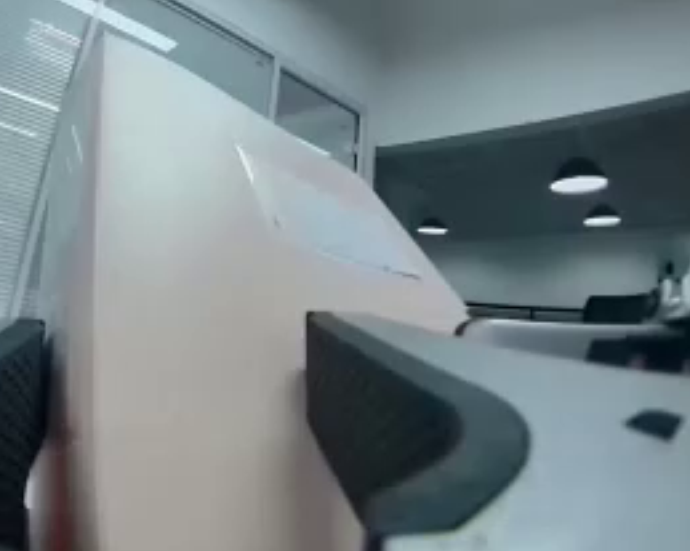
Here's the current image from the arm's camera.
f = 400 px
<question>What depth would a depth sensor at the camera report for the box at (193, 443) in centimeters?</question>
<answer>8.6 centimeters.</answer>
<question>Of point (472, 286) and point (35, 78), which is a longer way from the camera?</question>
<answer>Point (472, 286).</answer>
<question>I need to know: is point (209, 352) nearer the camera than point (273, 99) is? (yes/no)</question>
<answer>Yes.</answer>
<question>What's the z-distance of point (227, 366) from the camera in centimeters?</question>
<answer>10.5 centimeters.</answer>
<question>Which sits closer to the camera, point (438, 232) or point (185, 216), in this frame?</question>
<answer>Point (185, 216).</answer>
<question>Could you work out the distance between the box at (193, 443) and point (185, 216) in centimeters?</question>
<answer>6.0 centimeters.</answer>
